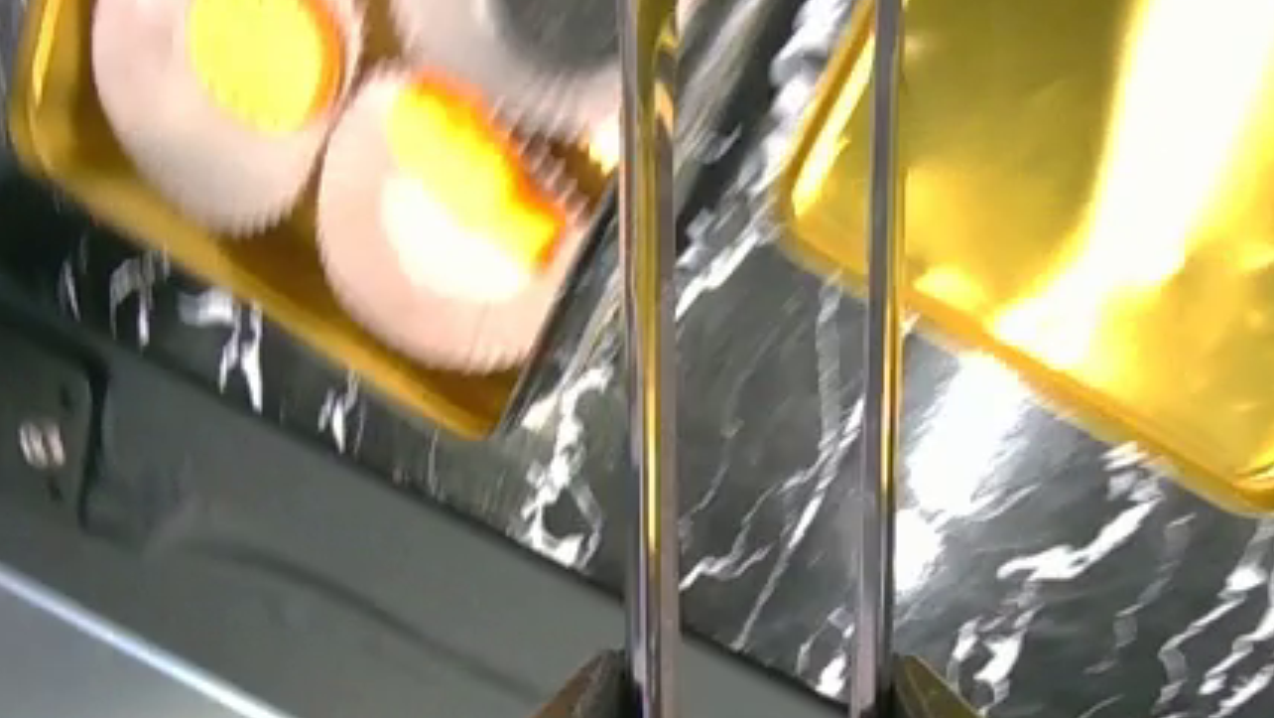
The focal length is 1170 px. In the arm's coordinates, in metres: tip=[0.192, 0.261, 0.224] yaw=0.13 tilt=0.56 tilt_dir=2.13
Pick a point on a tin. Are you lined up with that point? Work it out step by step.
Tin: pixel (78, 37)
Going straight down, the gripper lands at: (948, 333)
Offset right in the image ≈ -0.251 m
Offset up in the image ≈ 0.085 m
Image right, in the arm's axes = (cos(yaw), sin(yaw)) = (cos(0.13), sin(0.13)) = (0.992, 0.130)
Image up, in the arm's axes = (-sin(yaw), cos(yaw)) = (-0.130, 0.992)
Move = offset right × image right + offset up × image up = -0.251 × (0.992, 0.130) + 0.085 × (-0.130, 0.992) = (-0.260, 0.052) m
New position = tip + move = (0.192, 0.261) + (-0.260, 0.052) = (-0.068, 0.313) m
Distance to move = √((-0.260)² + 0.052²) = 0.265 m
Lined up (within 0.02 m)? 0.265 ≥ 0.02, so no
